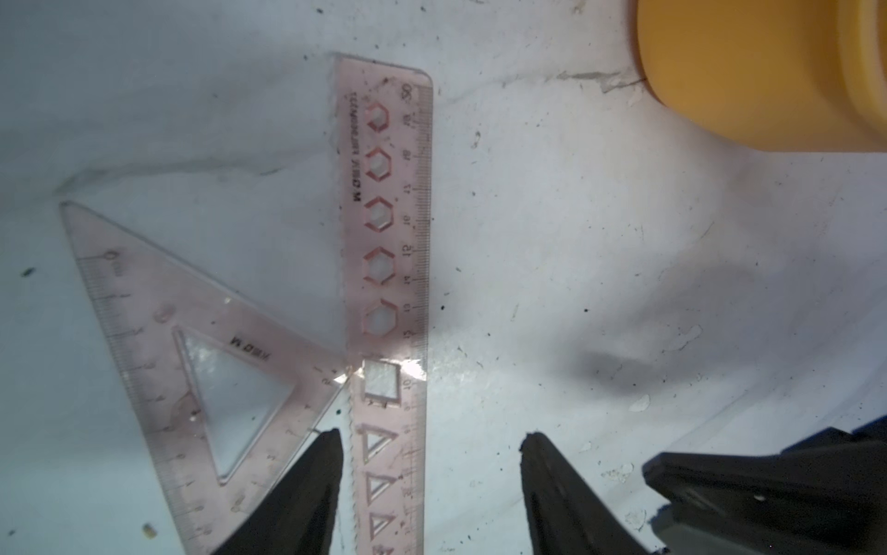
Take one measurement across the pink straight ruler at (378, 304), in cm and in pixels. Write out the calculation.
Real span: about 3.1 cm
Endpoints: (344, 304), (428, 306)
Span in pixels = sqrt((428 - 344)^2 + (306 - 304)^2) = 84 px
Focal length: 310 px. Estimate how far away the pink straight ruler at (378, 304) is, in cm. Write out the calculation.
Depth = focal length * real span / span in pixels = 310 * 3.1 / 84 = 11.4 cm
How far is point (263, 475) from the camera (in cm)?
11.1
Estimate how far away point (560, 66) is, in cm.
12.1
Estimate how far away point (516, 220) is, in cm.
12.9
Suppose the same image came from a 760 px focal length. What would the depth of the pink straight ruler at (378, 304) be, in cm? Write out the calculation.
Depth = focal length * real span / span in pixels = 760 * 3.1 / 84 = 28.0 cm
